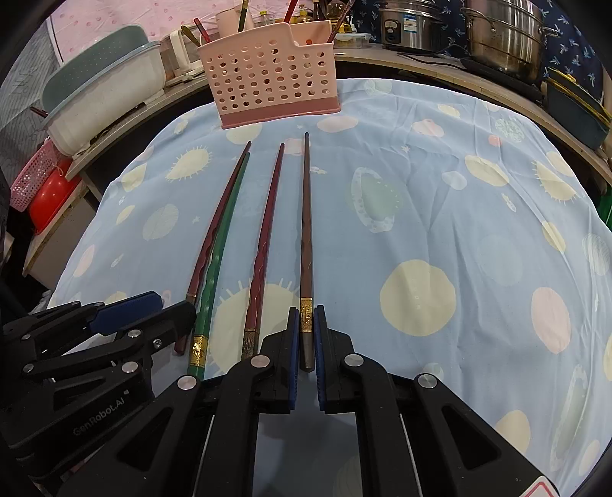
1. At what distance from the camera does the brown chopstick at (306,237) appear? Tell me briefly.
The depth of the brown chopstick at (306,237) is 15.8 cm.
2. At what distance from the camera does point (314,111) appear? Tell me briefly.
The depth of point (314,111) is 28.8 cm.
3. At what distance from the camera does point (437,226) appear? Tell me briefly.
The depth of point (437,226) is 14.8 cm.
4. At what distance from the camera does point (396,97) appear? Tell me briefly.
The depth of point (396,97) is 27.7 cm.
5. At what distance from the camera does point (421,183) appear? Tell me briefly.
The depth of point (421,183) is 17.5 cm.
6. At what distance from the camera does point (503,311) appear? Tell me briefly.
The depth of point (503,311) is 10.4 cm.
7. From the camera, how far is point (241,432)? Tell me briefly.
Point (241,432) lies at roughly 4.6 cm from the camera.
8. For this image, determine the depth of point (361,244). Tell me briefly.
In this image, the depth of point (361,244) is roughly 15.1 cm.
